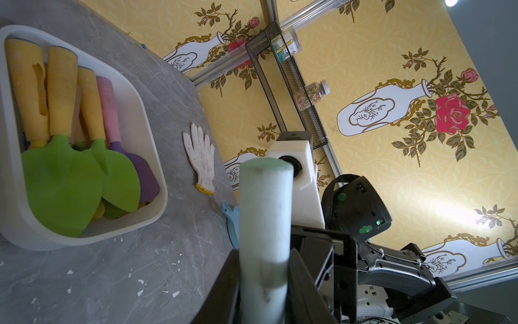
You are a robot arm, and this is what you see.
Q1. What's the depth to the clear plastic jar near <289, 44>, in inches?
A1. 24.6 inches.

